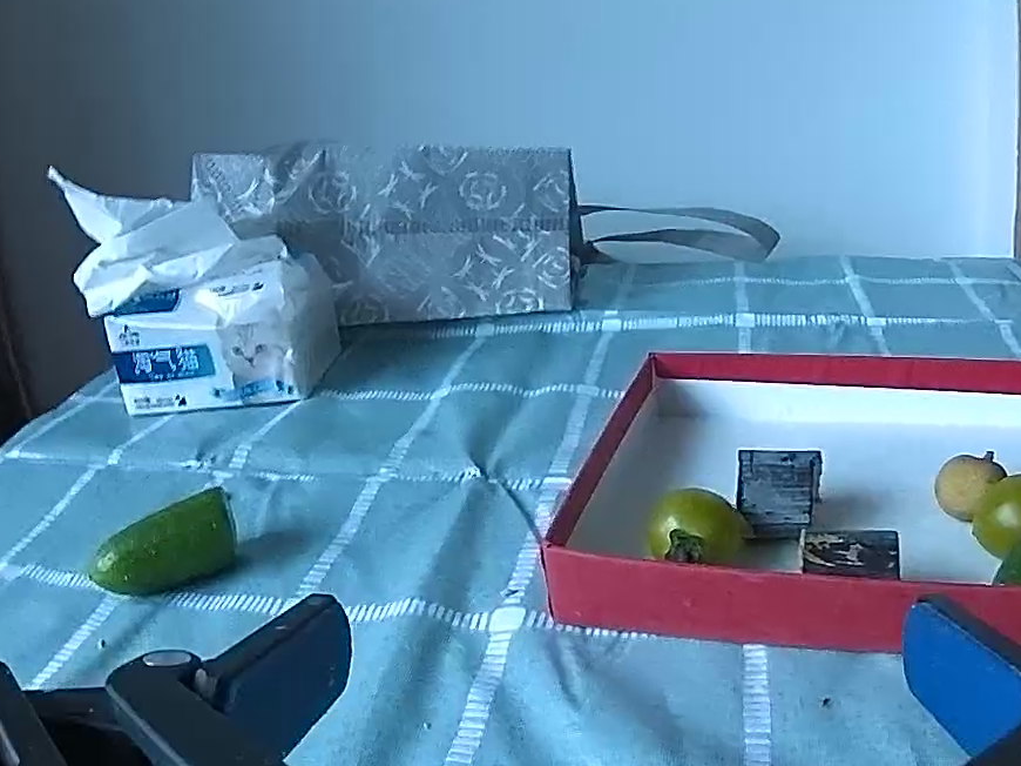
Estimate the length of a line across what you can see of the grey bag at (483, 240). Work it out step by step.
True size: about 11.6 cm
Edge pixels: (482, 315), (486, 148)
Size in pixels = sqrt((486 - 482)^2 + (315 - 148)^2) = 167 px
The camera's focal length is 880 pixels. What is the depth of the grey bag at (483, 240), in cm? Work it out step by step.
Distance = focal length * true size / size in pixels = 880 * 11.6 / 167 = 61.1 cm
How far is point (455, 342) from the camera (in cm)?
59.0
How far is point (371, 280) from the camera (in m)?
0.602
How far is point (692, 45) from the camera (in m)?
0.807
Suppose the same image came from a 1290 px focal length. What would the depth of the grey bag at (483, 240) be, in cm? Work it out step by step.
Distance = focal length * true size / size in pixels = 1290 * 11.6 / 167 = 89.6 cm
